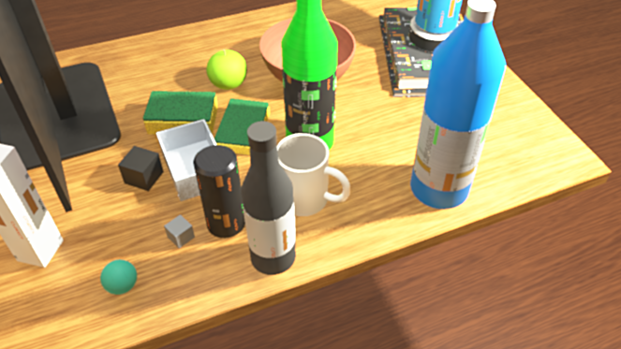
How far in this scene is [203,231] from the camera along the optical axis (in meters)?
0.833

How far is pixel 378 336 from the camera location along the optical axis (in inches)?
61.98

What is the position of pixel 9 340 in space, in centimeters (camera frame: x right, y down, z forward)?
(-35.1, 19.3, 73.2)

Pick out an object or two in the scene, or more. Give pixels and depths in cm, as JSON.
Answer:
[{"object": "bottle", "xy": [309, 62], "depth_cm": 78.7}, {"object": "mug", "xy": [313, 180], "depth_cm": 79.5}, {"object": "can", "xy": [220, 190], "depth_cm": 74.6}, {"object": "block", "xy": [140, 167], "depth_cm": 85.6}]

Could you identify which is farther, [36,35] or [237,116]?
[237,116]

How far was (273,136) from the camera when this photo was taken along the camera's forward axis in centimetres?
62.7

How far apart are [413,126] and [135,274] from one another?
480 millimetres

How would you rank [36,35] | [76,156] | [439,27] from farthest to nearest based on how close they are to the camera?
[439,27]
[76,156]
[36,35]

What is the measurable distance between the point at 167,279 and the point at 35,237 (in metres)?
0.167

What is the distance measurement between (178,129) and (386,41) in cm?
43.1

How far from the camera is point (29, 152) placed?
36.27 inches

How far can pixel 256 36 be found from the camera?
3.719 feet

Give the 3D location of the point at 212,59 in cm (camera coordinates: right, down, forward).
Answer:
(-16.2, -19.0, 99.5)

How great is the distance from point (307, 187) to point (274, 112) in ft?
0.754

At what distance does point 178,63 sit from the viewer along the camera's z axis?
1.079m

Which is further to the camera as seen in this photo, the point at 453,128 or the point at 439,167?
the point at 439,167

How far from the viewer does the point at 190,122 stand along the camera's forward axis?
36.85 inches

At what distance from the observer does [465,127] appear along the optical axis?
732 millimetres
